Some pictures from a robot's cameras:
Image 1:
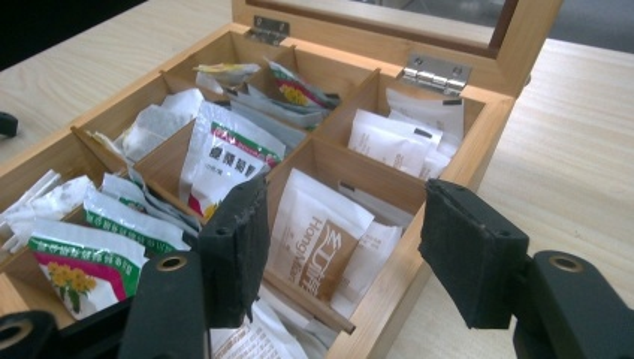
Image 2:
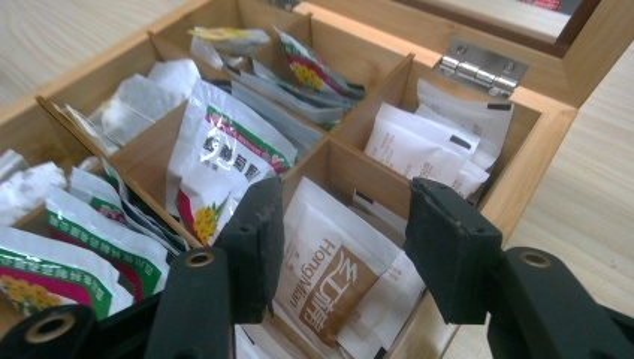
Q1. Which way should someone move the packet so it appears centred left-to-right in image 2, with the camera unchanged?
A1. right

